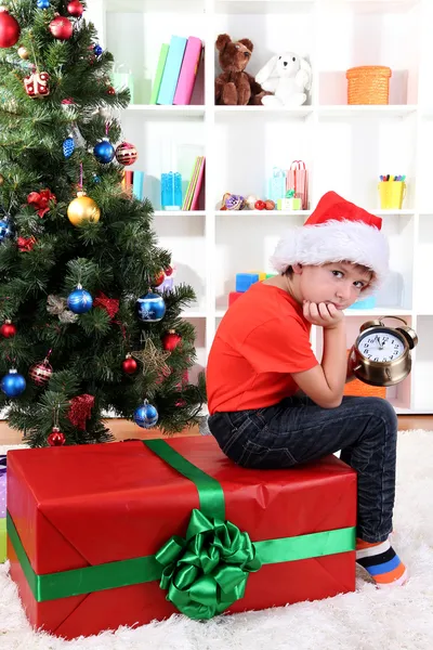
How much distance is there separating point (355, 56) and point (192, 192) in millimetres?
1018

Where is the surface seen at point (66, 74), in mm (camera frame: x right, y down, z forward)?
(-407, -681, 2068)

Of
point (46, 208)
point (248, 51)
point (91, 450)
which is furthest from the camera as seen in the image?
point (248, 51)

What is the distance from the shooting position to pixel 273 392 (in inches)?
66.2

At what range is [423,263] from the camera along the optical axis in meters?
3.66

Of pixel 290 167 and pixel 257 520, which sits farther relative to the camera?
pixel 290 167

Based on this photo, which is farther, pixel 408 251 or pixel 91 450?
pixel 408 251

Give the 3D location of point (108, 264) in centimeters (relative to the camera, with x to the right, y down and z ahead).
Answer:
(-30, -17, 213)

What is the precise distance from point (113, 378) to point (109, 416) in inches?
42.7

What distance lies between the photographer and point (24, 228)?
2039 millimetres

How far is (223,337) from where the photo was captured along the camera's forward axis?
1.71m

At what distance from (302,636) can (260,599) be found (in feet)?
0.45

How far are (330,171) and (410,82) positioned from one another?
530 mm

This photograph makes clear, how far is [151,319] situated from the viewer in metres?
2.15

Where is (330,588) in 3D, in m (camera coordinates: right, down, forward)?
(0.24, 0.56, 1.61)

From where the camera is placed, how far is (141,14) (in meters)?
3.43

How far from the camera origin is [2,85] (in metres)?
2.11

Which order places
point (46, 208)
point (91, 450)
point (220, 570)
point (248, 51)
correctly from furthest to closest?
1. point (248, 51)
2. point (46, 208)
3. point (91, 450)
4. point (220, 570)

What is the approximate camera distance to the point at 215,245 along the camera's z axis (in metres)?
3.58

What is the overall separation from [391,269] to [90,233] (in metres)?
1.96

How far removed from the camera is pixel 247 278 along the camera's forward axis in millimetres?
3332

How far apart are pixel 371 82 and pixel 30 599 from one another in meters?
2.68
